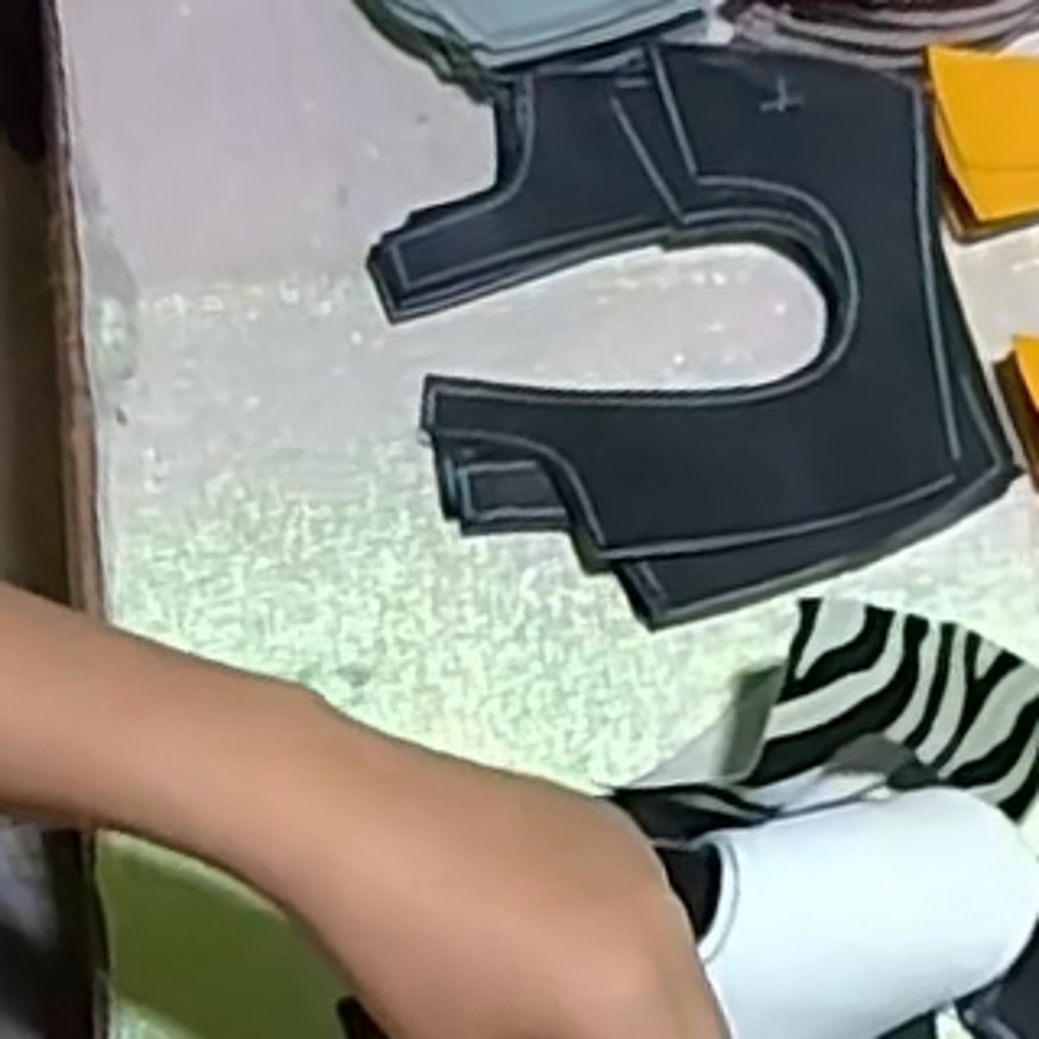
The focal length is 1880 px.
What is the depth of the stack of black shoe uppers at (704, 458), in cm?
62.7
